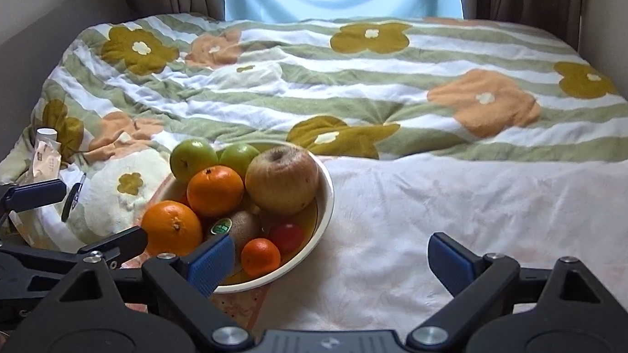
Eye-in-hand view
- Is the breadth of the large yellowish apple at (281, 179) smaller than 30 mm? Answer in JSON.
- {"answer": false}
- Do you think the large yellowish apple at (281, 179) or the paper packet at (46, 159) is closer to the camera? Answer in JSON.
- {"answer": "large yellowish apple"}
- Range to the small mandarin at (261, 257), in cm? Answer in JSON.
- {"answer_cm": 28}
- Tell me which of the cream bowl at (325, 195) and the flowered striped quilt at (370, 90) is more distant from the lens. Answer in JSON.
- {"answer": "flowered striped quilt"}
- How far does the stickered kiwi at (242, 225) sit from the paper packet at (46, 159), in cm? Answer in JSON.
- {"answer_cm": 84}
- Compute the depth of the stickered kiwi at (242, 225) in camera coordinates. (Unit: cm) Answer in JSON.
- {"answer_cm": 30}
